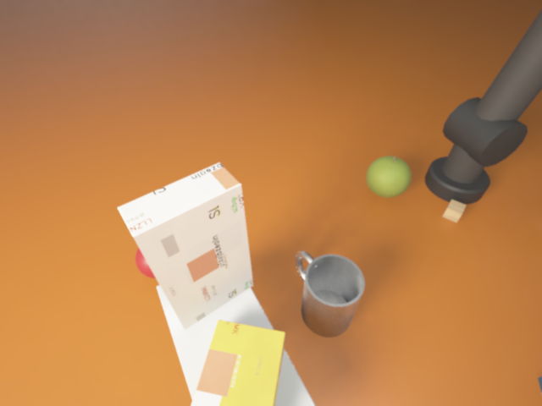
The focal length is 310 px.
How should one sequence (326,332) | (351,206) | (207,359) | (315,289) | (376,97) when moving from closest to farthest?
(207,359)
(326,332)
(315,289)
(351,206)
(376,97)

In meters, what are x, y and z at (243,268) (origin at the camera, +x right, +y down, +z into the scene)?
(-0.030, 0.072, 0.345)

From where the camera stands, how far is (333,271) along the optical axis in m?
0.412

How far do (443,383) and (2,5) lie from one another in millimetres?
2231

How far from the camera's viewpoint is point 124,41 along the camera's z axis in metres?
1.161

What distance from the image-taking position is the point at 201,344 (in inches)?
13.27

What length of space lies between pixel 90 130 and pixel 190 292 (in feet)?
2.048

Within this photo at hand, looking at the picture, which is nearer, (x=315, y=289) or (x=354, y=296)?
(x=354, y=296)

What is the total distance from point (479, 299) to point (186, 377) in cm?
39.9

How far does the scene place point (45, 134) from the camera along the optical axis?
29.28 inches

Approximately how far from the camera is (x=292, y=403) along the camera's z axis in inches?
11.72

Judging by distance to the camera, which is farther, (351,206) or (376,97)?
(376,97)

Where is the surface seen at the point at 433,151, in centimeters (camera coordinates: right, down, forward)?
(34.7, -11.0, 67.1)

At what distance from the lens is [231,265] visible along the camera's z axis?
1.069 ft

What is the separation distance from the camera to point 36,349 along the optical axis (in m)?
0.404

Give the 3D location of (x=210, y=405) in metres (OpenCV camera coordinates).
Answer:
(-0.053, 0.177, 0.274)

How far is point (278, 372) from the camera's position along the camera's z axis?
0.291m

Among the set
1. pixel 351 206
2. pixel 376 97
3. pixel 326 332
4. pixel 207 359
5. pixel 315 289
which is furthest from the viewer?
pixel 376 97

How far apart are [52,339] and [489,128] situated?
67.9 cm

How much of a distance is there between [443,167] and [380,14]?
41.00 inches

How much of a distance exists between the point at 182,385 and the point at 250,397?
13.6 cm

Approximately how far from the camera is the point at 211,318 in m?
0.357

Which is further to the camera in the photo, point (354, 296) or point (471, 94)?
point (471, 94)
